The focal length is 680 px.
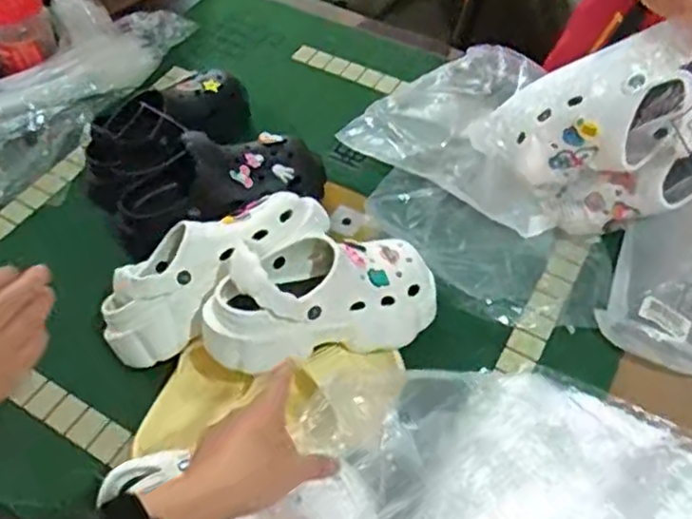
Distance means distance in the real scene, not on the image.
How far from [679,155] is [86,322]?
2.429ft

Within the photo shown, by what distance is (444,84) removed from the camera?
37.62 inches

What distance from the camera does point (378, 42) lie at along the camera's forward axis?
1065 mm

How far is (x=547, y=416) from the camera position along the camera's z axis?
2.115 feet

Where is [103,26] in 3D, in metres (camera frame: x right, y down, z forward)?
(-0.365, -0.351, 1.019)

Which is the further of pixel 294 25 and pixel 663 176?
pixel 294 25

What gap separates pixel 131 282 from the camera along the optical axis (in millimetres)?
684

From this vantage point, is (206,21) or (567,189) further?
(206,21)

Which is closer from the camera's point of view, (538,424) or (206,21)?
(538,424)

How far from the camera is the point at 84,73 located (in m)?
0.986

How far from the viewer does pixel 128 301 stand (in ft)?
2.245

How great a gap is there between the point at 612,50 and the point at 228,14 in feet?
2.009

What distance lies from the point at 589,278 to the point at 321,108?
47.0cm

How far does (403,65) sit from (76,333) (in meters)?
0.613

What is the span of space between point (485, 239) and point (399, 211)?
115mm

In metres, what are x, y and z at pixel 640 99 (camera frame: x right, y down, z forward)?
(0.288, -0.157, 0.668)

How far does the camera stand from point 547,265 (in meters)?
0.815

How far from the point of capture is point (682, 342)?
754 millimetres

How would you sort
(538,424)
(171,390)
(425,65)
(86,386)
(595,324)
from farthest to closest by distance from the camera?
(425,65), (86,386), (595,324), (171,390), (538,424)

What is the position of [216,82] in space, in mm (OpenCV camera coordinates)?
(-176, -240, 917)

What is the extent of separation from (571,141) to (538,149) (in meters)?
0.036

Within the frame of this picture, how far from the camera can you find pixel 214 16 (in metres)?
1.074

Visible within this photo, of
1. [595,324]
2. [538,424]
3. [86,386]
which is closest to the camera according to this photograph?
[538,424]
